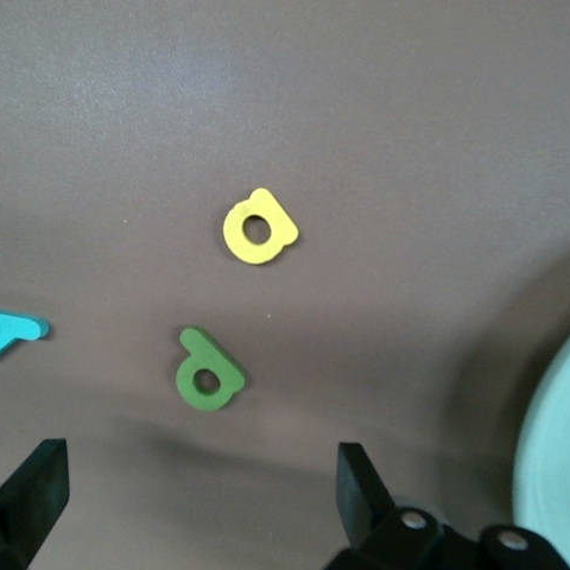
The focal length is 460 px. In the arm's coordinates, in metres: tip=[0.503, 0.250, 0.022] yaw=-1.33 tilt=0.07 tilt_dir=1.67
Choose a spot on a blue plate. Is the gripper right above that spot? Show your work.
Blue plate: at (564, 454)
Where the gripper would land: (215, 421)
Error right in the image ≈ 0.136 m
Error up in the image ≈ -0.008 m
Image right, in the arm's axes = (cos(yaw), sin(yaw)) = (cos(-1.33), sin(-1.33)) = (0.238, -0.971)
Image up, in the arm's axes = (-sin(yaw), cos(yaw)) = (0.971, 0.238)
Move = error right * image right + error up * image up = 0.136 * (0.238, -0.971) + (-0.008) * (0.971, 0.238) = (0.025, -0.134) m
Target = tip + move = (0.503, 0.250) + (0.025, -0.134) = (0.528, 0.116) m
Length of the move = sqrt(0.025^2 + (-0.134)^2) = 0.136 m
Lined up (within 0.02 m)? 0.136 >= 0.02, so no
